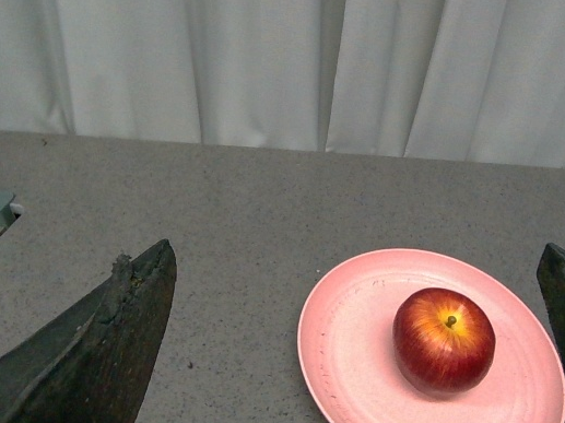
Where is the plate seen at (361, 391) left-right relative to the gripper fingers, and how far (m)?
Right by 0.030 metres
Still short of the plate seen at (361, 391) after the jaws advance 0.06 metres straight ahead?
Yes
